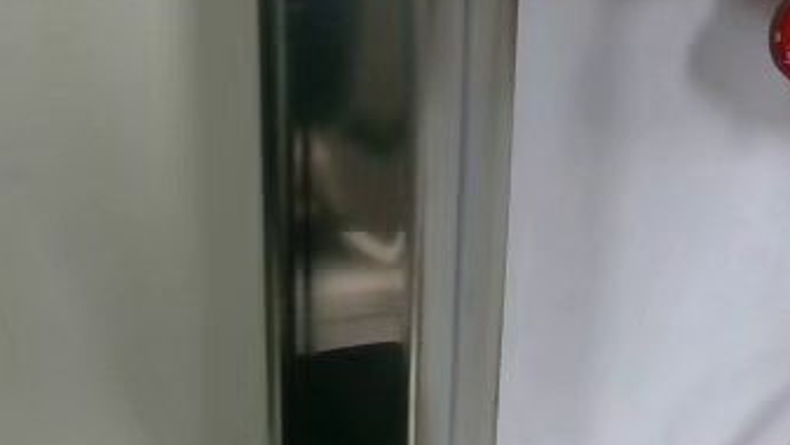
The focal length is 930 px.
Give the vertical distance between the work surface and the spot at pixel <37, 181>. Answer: It's 0.0in up.
